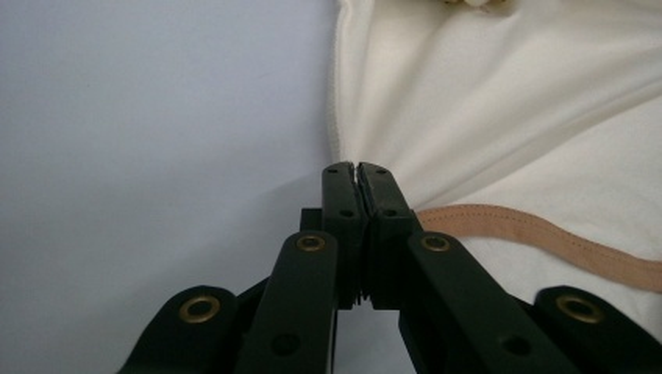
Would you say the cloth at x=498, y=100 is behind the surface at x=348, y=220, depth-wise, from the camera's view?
Yes.

